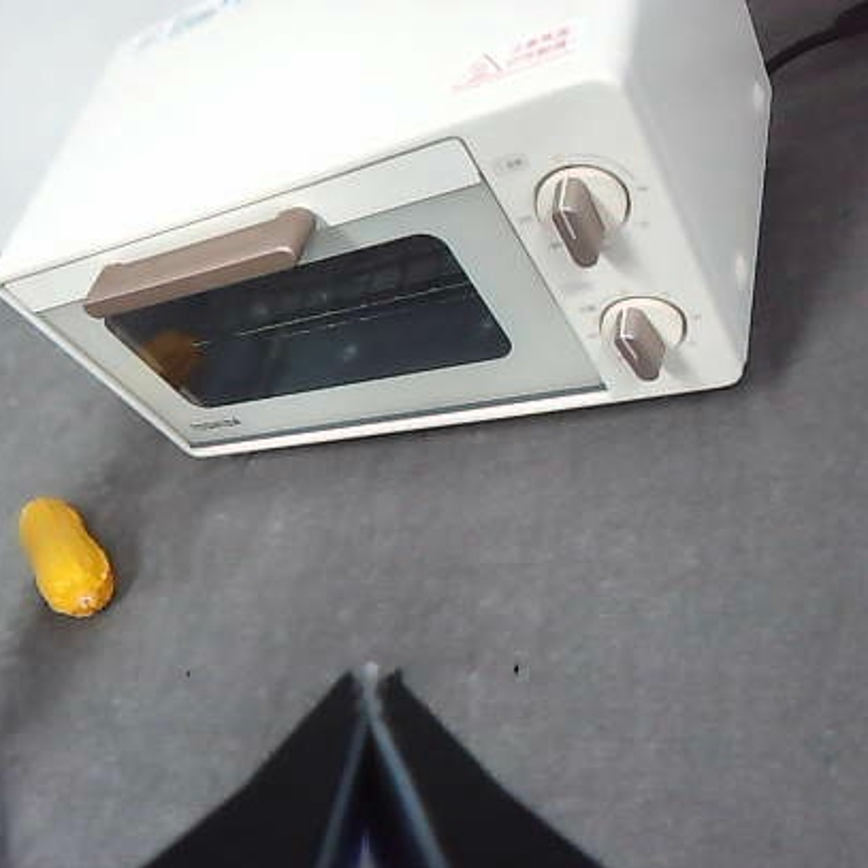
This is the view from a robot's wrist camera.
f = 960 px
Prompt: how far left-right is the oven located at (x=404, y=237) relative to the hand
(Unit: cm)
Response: 1.2 cm to the right

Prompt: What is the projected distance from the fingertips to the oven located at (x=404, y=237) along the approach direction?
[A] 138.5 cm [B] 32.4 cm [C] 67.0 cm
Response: B

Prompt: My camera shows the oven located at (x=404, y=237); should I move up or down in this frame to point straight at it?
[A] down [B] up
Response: B

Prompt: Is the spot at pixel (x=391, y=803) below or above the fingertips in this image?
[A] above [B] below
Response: B

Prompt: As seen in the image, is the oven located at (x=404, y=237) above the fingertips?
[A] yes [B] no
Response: A

